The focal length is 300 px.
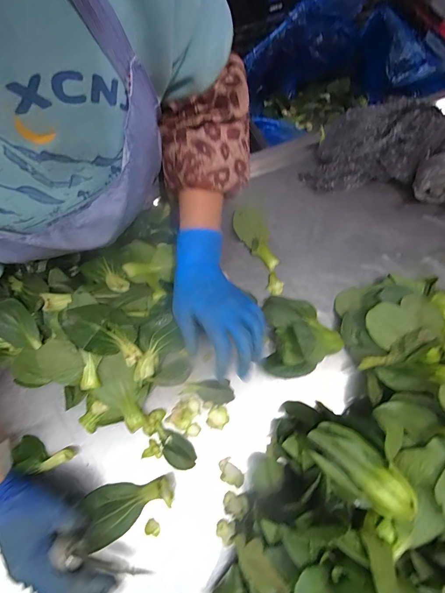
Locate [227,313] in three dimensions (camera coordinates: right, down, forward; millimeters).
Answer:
(6, 19, 343)

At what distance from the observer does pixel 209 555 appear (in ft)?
1.095

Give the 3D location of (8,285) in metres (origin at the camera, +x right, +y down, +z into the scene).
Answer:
(-0.281, -0.015, 0.394)

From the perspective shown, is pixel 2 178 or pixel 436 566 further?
pixel 436 566

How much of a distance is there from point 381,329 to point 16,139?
0.413 meters

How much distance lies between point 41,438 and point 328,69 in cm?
99.4

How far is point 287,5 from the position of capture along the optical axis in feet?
4.108

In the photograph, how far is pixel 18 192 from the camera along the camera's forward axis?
0.233 metres

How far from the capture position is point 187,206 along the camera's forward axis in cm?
37.1

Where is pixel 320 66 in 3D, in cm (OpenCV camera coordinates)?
(25.0, -58.6, 76.3)

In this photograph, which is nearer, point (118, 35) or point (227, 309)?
point (118, 35)

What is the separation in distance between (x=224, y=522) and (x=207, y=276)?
28.3 centimetres

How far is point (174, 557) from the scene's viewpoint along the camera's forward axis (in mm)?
329

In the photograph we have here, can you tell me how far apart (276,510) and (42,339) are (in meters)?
0.336

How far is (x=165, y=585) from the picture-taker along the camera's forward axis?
1.051ft

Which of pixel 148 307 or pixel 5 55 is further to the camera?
pixel 148 307

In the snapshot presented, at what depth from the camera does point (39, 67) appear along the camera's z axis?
0.571 feet

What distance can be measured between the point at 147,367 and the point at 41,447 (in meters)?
0.156

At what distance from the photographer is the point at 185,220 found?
376mm

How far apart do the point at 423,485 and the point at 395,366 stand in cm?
12.0

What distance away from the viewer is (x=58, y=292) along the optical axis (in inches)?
14.45

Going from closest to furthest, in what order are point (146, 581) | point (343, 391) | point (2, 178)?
point (2, 178), point (146, 581), point (343, 391)

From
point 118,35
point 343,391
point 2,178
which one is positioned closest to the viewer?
point 118,35
